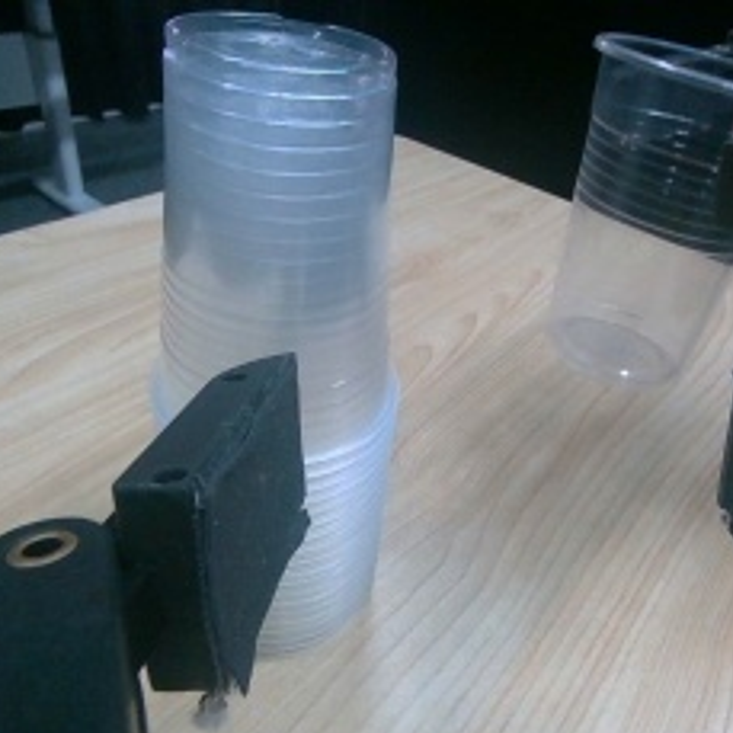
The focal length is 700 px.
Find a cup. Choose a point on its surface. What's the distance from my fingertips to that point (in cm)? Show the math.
Where the fingertips would meet: pixel (510, 431), depth ~ 11.4 cm
Cup: pixel (651, 264), depth ~ 20.4 cm
Ahead = object depth - fingertip depth = 20.4 - 11.4 = 9.0 cm
Right of the fingertips ~ 4.9 cm
Down from the fingertips ~ -4.3 cm
Distance = sqrt(ahead**2 + right**2 + down**2) = sqrt(9.0**2 + 4.9**2 + (-4.3)**2) = 11.1 cm
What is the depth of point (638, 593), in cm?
27.8
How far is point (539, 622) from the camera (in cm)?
26.0
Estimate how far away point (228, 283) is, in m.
0.159
